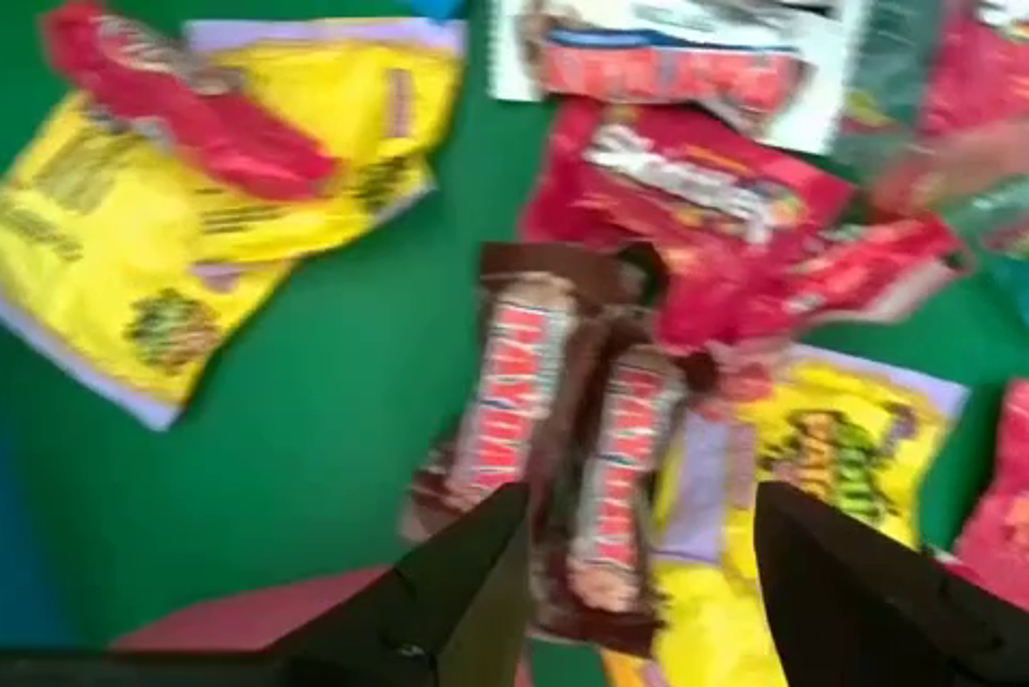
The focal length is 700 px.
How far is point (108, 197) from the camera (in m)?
0.195
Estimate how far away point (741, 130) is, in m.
0.195
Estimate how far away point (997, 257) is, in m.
0.206
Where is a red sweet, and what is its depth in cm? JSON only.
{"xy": [164, 93], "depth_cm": 17.6}
